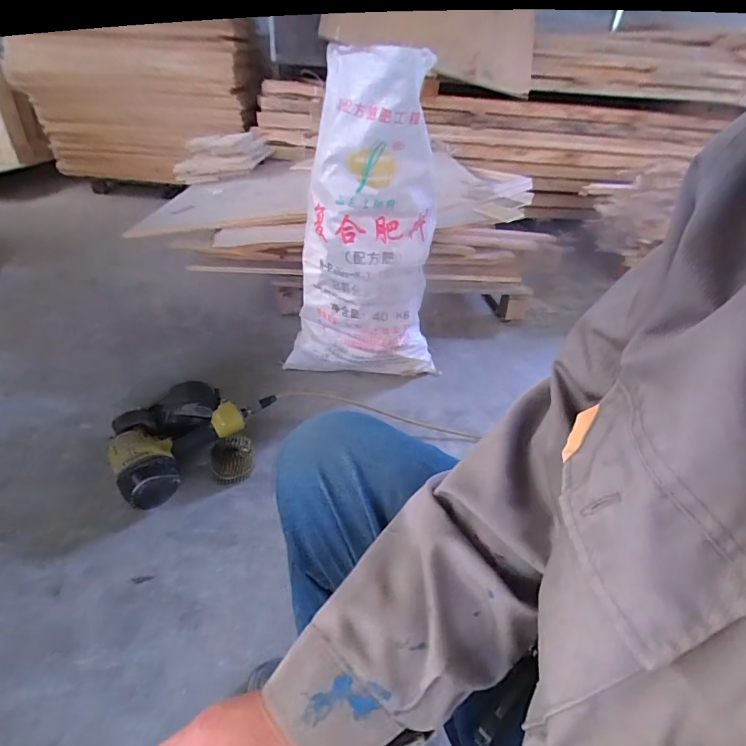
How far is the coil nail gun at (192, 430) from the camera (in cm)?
102.6
